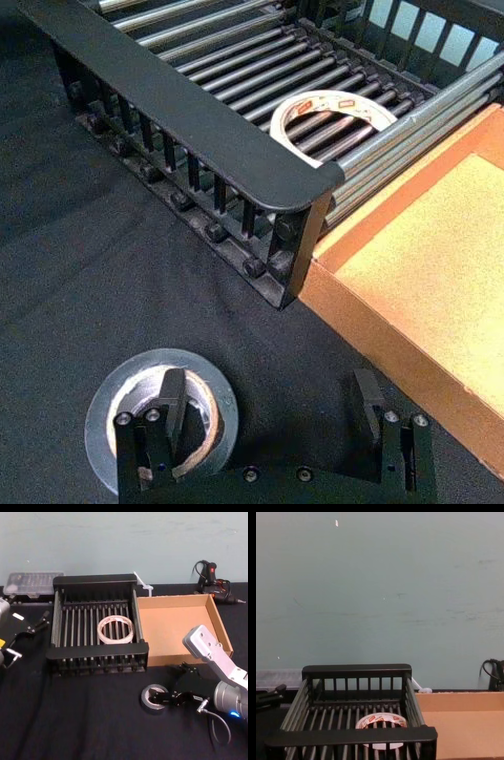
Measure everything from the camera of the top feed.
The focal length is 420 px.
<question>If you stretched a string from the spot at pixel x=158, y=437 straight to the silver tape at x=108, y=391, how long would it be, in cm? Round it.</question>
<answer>roughly 4 cm</answer>
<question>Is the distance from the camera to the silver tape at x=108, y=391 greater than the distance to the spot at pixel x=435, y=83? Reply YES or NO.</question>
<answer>NO</answer>
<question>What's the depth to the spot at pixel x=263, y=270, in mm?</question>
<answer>roughly 223 mm</answer>
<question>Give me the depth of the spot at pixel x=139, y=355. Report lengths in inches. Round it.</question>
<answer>roughly 7 in</answer>
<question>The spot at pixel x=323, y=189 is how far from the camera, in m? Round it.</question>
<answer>roughly 0.15 m</answer>
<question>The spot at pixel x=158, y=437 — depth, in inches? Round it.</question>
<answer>roughly 6 in</answer>
